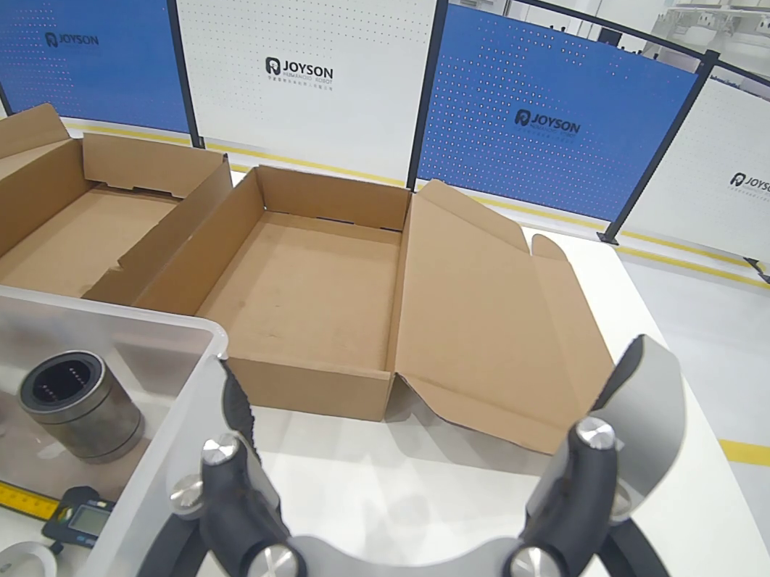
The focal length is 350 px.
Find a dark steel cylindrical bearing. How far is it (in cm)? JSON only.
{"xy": [78, 396], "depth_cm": 20.5}
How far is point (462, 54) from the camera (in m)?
1.829
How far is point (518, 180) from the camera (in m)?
2.289
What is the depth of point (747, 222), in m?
2.221
